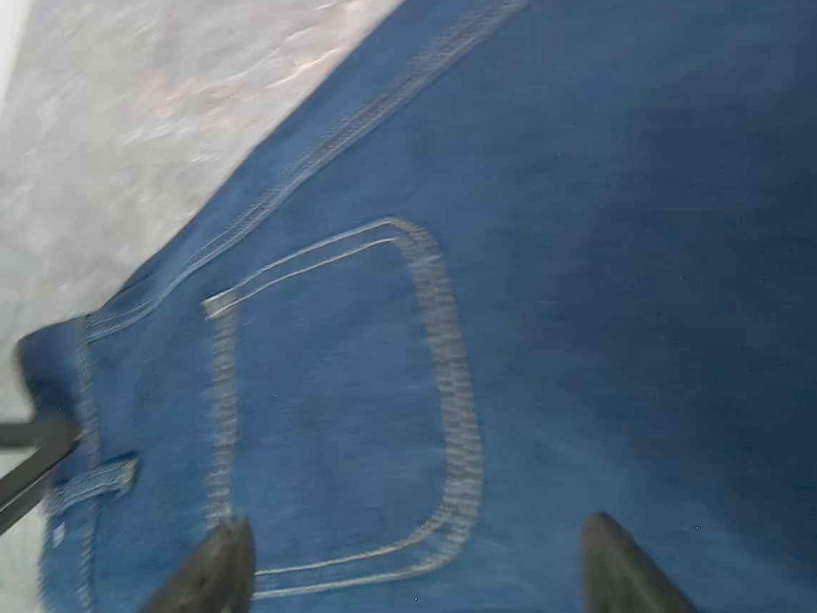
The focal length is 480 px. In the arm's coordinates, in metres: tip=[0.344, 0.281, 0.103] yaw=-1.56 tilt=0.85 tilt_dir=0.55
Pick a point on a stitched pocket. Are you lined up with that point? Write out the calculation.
Stitched pocket: at (345, 461)
Where the gripper would land, going straight down: (542, 479)
Offset right in the picture ≈ -0.079 m
Offset up in the picture ≈ 0.001 m
Picture right, in the arm's axes = (cos(yaw), sin(yaw)) = (cos(-1.56), sin(-1.56)) = (0.011, -1.000)
Picture up, in the arm's axes = (-sin(yaw), cos(yaw)) = (1.000, 0.011)
Move = offset right × picture right + offset up × picture up = -0.079 × (0.011, -1.000) + 0.001 × (1.000, 0.011) = (0.000, 0.079) m
Goal = tip + move = (0.344, 0.281) + (0.000, 0.079) = (0.344, 0.360) m
Length of the move = √(0.000² + 0.079²) = 0.079 m
Lined up (within 0.02 m)? 0.079 ≥ 0.02, so no
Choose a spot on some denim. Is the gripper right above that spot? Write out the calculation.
Denim: at (663, 248)
Where the gripper would land, going straight down: (542, 479)
Offset right in the picture ≈ 0.046 m
Offset up in the picture ≈ 0.071 m
Picture right, in the arm's axes = (cos(yaw), sin(yaw)) = (cos(-1.56), sin(-1.56)) = (0.011, -1.000)
Picture up, in the arm's axes = (-sin(yaw), cos(yaw)) = (1.000, 0.011)
Move = offset right × picture right + offset up × picture up = 0.046 × (0.011, -1.000) + 0.071 × (1.000, 0.011) = (0.072, -0.045) m
Goal = tip + move = (0.344, 0.281) + (0.072, -0.045) = (0.416, 0.236) m
Length of the move = √(0.072² + (-0.045)²) = 0.085 m
Lined up (within 0.02 m)? 0.085 ≥ 0.02, so no
